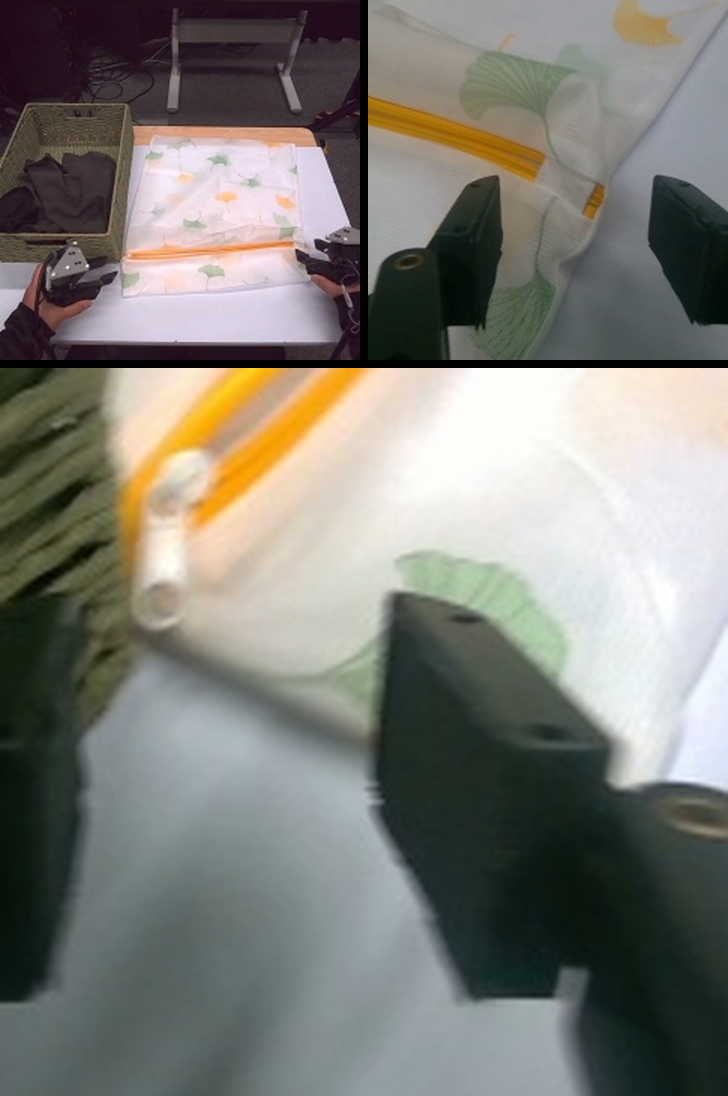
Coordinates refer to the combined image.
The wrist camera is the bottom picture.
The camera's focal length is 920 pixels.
Determine the additional camera distance of point [103, 666] over point [564, 759].
[A] 0.05 m [B] 0.11 m
Answer:
A
Determine the additional camera distance of point [159, 594] over point [526, 878].
[A] 0.06 m [B] 0.11 m
Answer:
A
Determine the additional camera distance of point [353, 395] over point [340, 1089].
[A] 0.24 m [B] 0.12 m [C] 0.06 m [D] 0.48 m
Answer:
C
Estimate how far from the lens point [717, 429] is.
[A] 0.19 m [B] 0.04 m [C] 0.09 m
Answer:
A
